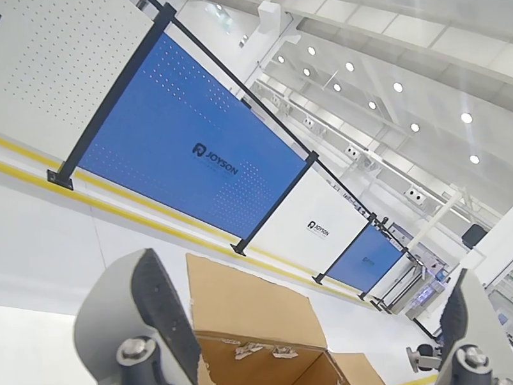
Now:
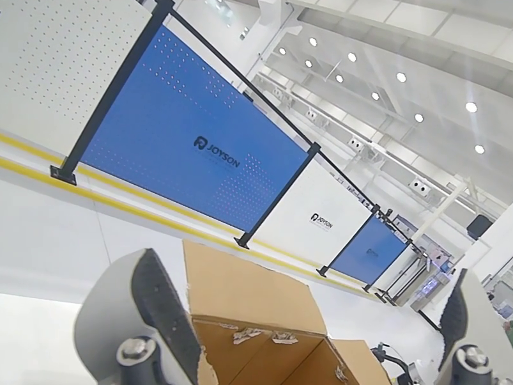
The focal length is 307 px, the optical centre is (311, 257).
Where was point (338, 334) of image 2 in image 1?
[337, 346]
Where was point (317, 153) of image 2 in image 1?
[314, 161]
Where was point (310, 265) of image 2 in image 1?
[306, 272]
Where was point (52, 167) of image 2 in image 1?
[49, 172]
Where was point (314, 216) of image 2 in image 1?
[311, 224]
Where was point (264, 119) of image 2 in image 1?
[262, 127]
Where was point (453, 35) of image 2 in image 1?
[450, 47]
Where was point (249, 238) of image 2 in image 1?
[245, 245]
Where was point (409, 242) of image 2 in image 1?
[404, 250]
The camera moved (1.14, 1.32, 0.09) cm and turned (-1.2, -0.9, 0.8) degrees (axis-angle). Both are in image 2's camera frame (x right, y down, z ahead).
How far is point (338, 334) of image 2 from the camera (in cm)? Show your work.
In image 1: (337, 346)
Lens distortion: small
Without the rotation = (337, 346) rotated by (1.2, 0.9, -0.8) degrees = (343, 339)
Parallax in x = 343 - 338 = 5 px, too small to triangulate
Depth ≈ 299.7 cm
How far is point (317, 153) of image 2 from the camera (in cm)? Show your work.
In image 1: (314, 161)
Lens distortion: small
Without the rotation = (314, 161) rotated by (1.2, 0.9, -0.8) degrees = (317, 154)
Parallax in y = 154 - 153 = 1 px, too small to triangulate
Depth ≈ 271.6 cm
